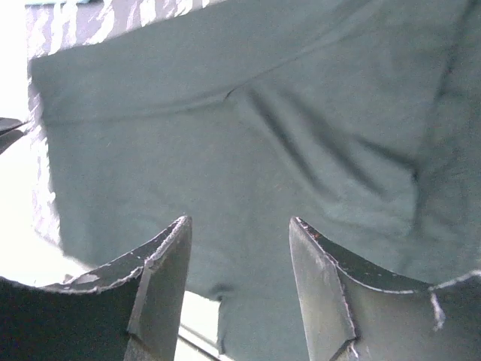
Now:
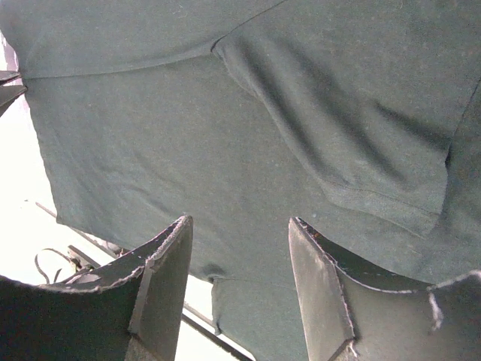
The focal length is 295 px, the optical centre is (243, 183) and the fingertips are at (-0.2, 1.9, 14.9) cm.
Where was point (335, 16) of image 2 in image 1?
[325, 73]
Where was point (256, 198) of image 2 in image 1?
[262, 219]
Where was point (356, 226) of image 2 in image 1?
[349, 236]
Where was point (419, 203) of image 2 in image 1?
[396, 212]
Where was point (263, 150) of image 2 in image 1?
[268, 177]
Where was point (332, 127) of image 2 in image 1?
[325, 156]
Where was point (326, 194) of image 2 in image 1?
[322, 210]
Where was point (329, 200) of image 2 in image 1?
[325, 215]
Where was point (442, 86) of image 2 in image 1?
[405, 123]
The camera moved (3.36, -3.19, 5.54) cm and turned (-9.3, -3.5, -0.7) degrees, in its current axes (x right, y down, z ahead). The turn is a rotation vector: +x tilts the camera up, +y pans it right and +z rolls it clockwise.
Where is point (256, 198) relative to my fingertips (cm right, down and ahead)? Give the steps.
Same point in image 1: (262, 219)
Lens distortion: small
Corrected for the turn = (262, 219) rotated by (9.3, 3.5, 0.7) degrees = (280, 171)
Shift in y = 171 - 198 = -27 px
Pixels from centre = 171 - 183 = -12 px
Depth = (focal length * move down - pixels from centre * move ahead) / shift = (295 * (-3.19) - (-12) * 5.54) / (-27) = (-941.05 - (-66.48)) / (-27) = -874.57 / (-27) = 32.4 cm
Right of the camera = (x - centre x) * depth / focal length = (256 - 243) * 32.4 / 295 = 1.4 cm
Down from the camera = (y - centre y) * depth / focal length = (198 - 183) * 32.4 / 295 = 1.6 cm
Offset = (right, down, depth) - fingertips = (1.4, 1.6, 32.4) - (-0.2, 1.9, 14.9) = (1.6, -0.3, 17.5) cm
Would the fingertips close on that exact spot? no
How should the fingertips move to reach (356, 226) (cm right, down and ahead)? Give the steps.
Same point in image 1: (349, 236)
Lens distortion: small
Corrected for the turn = (349, 236) rotated by (9.3, 3.5, 0.7) degrees = (368, 190)
Shift in y = 190 - 226 = -36 px
Pixels from centre = 190 - 183 = 7 px
Depth = (focal length * move down - pixels from centre * move ahead) / shift = (295 * (-3.19) - 7 * 5.54) / (-36) = (-941.05 - 38.78) / (-36) = -979.83 / (-36) = 27.2 cm
Right of the camera = (x - centre x) * depth / focal length = (356 - 243) * 27.2 / 295 = 10.4 cm
Down from the camera = (y - centre y) * depth / focal length = (226 - 183) * 27.2 / 295 = 4.0 cm
Offset = (right, down, depth) - fingertips = (10.4, 4.0, 27.2) - (-0.2, 1.9, 14.9) = (10.6, 2.1, 12.3) cm
Would the fingertips close on that exact spot? no
